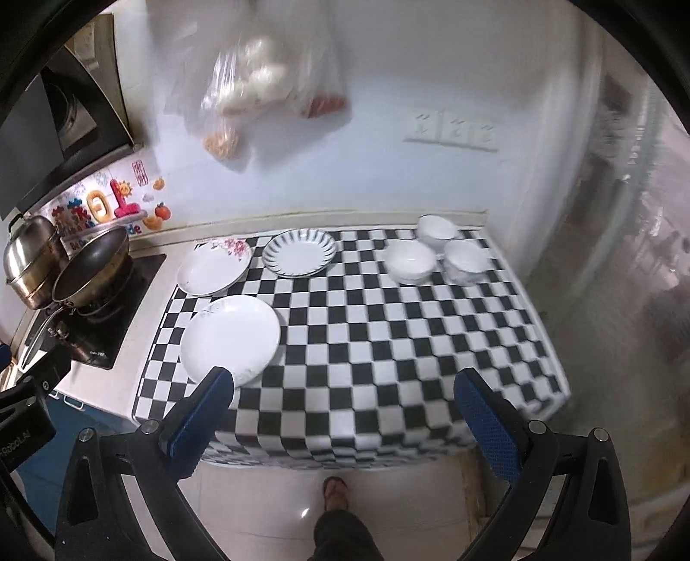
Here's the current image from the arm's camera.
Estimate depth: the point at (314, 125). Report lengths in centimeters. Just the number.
54.4
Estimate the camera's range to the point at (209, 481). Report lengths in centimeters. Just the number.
82.9
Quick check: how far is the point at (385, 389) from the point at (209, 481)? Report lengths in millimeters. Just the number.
1018
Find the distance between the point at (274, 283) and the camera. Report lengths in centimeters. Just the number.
64.9
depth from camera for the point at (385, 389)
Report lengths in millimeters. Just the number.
474
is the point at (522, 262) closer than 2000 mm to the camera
Yep
